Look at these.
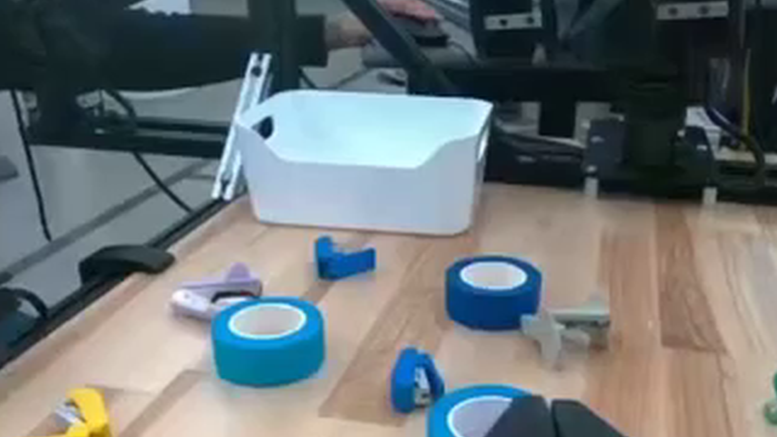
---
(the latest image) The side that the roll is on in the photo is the left.
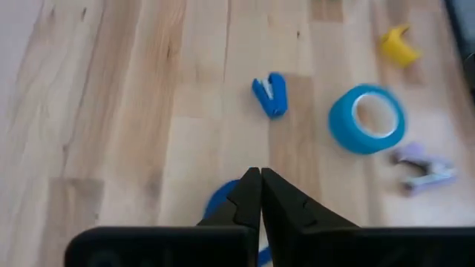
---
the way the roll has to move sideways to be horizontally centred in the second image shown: left.
